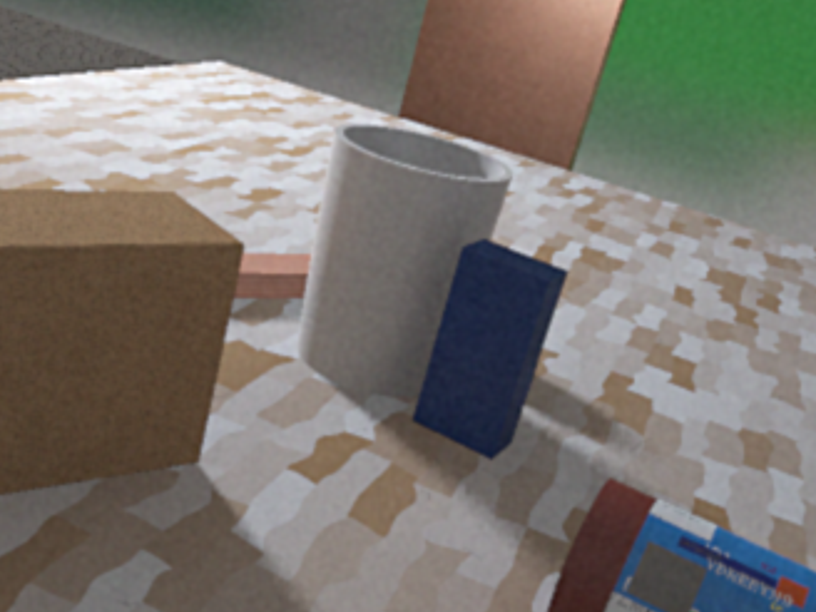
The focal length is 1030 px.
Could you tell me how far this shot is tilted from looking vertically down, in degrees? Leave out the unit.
70
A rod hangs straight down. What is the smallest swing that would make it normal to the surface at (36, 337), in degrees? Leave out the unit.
90
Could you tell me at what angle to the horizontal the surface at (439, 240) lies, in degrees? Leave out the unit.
87
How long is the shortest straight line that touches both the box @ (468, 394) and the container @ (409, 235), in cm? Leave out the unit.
0.6
